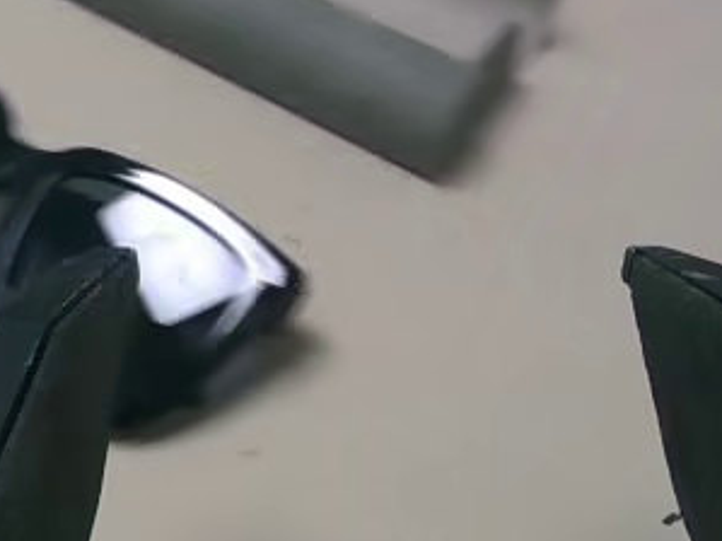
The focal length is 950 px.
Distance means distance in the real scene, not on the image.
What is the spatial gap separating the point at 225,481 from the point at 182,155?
0.09m

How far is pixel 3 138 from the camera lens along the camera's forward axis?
21.9cm

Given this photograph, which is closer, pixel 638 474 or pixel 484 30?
pixel 638 474

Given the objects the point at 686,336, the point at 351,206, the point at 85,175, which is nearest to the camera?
the point at 686,336

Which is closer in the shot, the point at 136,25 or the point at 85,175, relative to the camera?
the point at 85,175

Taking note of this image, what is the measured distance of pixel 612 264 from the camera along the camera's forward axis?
24.9 centimetres

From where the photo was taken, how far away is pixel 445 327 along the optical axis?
0.23 metres

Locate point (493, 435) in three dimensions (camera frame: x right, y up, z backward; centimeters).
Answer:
(2.8, -3.5, -20.9)

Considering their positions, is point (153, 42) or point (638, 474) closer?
point (638, 474)

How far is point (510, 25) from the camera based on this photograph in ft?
0.89

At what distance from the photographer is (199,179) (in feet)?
0.80

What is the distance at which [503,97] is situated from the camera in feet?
0.94

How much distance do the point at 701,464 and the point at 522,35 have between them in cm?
22.3

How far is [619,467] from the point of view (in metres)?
0.21

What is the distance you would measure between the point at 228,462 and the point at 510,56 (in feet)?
0.50

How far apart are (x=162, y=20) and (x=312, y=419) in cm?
13.1

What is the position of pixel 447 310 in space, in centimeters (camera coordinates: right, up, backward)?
(2.0, -0.9, -23.0)

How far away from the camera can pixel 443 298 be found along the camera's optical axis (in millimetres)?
232

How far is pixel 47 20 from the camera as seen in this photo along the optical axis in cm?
27.5

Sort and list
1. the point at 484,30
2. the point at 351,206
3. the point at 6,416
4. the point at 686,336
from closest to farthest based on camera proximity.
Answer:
the point at 6,416, the point at 686,336, the point at 351,206, the point at 484,30

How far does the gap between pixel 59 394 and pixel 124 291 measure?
0.02 metres

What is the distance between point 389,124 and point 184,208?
0.07 metres

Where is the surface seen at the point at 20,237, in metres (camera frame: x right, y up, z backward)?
(-0.075, 0.007, -0.203)
